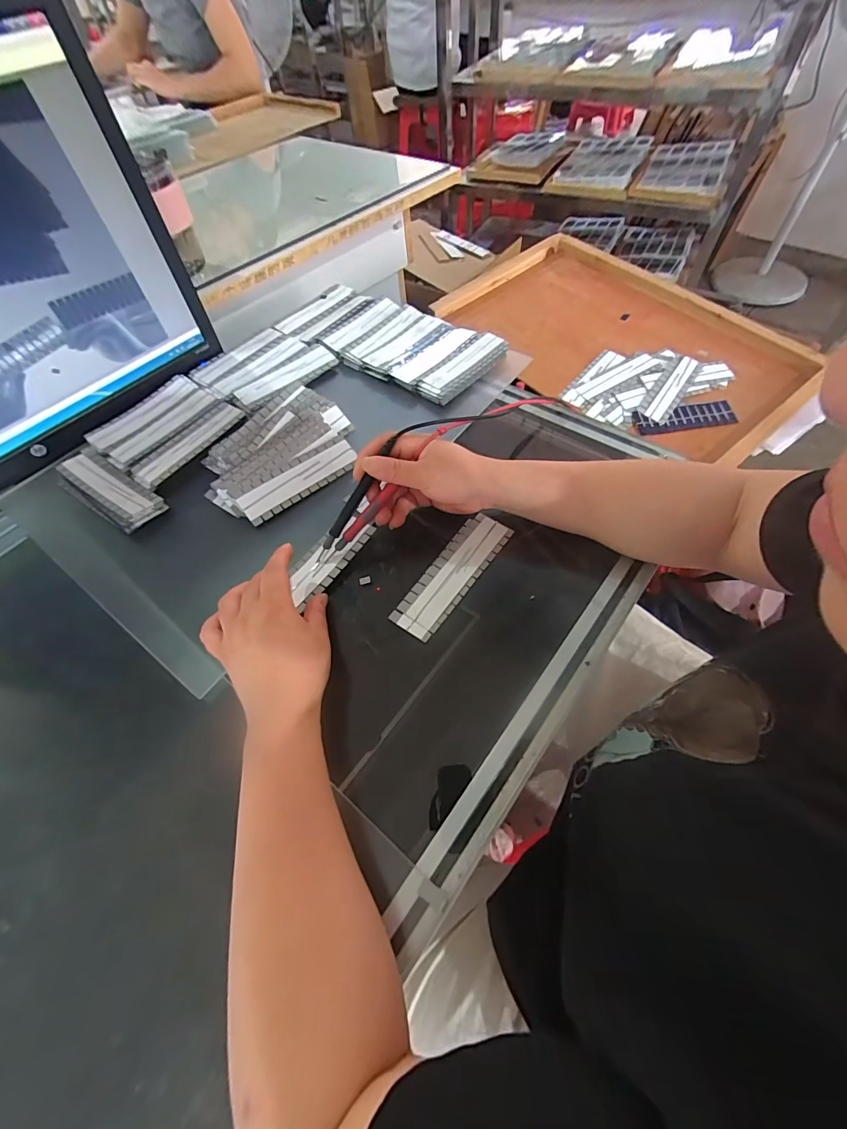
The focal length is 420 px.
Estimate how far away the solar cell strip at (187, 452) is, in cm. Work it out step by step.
Endpoints: (138, 483), (237, 407)
Real size ≈ 13.4 cm
Size in pixels = √((237 - 138)² + (483 - 407)²) = 125 px
Depth = focal length · real size / size in pixels = 420 · 13.4 / 125 = 45.0 cm
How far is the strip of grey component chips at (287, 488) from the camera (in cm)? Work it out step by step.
Endpoints: (241, 514), (355, 451)
Real size ≈ 12.8 cm
Size in pixels = √((355 - 241)² + (514 - 451)²) = 130 px
Depth = focal length · real size / size in pixels = 420 · 12.8 / 130 = 41.4 cm
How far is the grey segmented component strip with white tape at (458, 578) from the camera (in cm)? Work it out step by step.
Endpoints: (496, 520), (406, 632)
Real size ≈ 12.8 cm
Size in pixels = √((496 - 406)² + (632 - 520)²) = 144 px
Depth = focal length · real size / size in pixels = 420 · 12.8 / 144 = 37.3 cm
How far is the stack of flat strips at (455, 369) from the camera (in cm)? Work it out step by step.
Endpoints: (425, 399), (502, 339)
Real size ≈ 11.7 cm
Size in pixels = √((502 - 425)² + (399 - 339)²) = 98 px
Depth = focal length · real size / size in pixels = 420 · 11.7 / 98 = 50.1 cm
